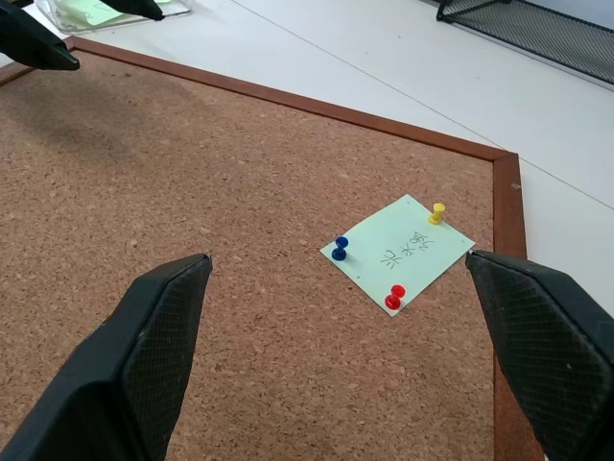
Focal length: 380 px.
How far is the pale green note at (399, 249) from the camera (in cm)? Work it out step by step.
Real size ~ 5.1 cm
Edge pixels: (370, 216), (430, 284)
Apparent size = sqrt((430 - 370)**2 + (284 - 216)**2) = 91 px
Depth = focal length * real size / apparent size = 380 * 5.1 / 91 = 21.3 cm
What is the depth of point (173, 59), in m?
0.354
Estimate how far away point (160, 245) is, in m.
0.189
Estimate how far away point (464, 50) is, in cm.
43.6
